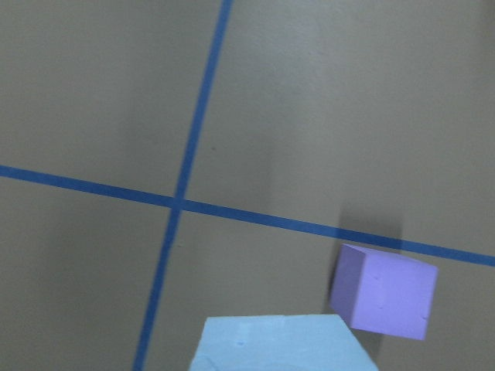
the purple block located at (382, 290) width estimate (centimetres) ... 8.0
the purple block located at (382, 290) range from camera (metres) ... 0.280
